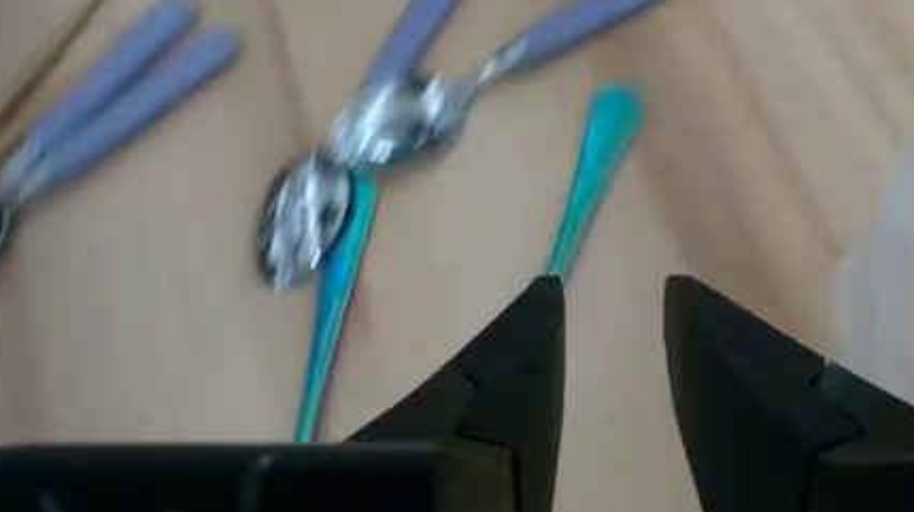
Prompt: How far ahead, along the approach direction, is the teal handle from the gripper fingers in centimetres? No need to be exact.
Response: Along the gripper's pointing direction, the teal handle lies ahead of the fingertips by 15 centimeters.

